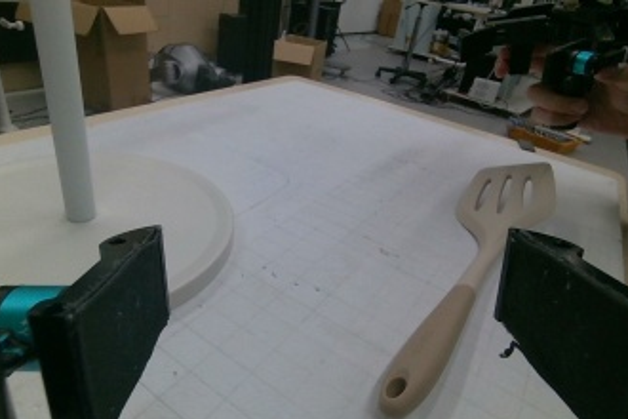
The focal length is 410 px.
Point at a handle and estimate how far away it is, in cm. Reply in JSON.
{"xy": [417, 364], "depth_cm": 20.1}
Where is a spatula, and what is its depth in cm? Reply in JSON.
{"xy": [509, 197], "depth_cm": 36.1}
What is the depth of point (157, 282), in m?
0.090
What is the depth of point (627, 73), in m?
0.329
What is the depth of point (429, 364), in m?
0.202
